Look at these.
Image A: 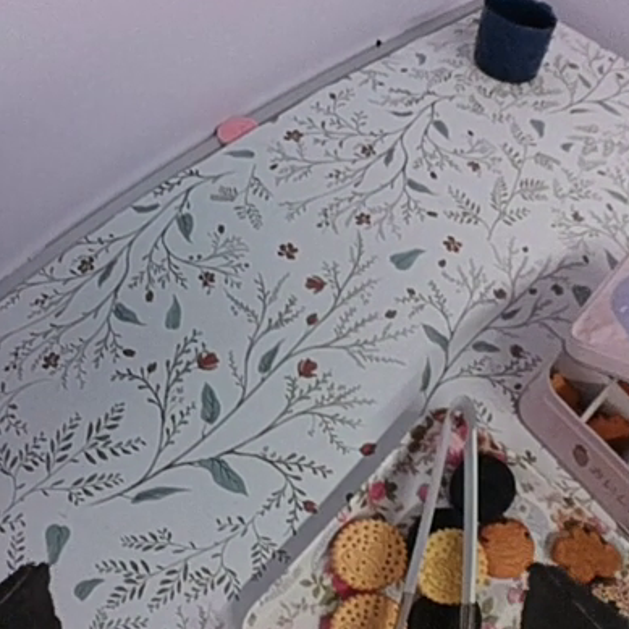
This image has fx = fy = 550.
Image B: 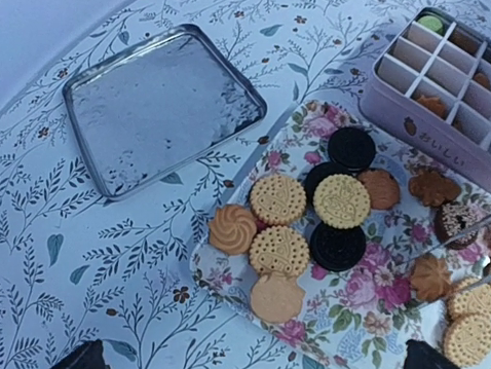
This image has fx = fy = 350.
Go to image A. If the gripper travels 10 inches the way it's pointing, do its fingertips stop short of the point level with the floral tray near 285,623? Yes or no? No.
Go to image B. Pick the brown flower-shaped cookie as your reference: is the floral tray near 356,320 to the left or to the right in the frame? left
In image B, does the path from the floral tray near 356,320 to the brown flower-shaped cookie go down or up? up
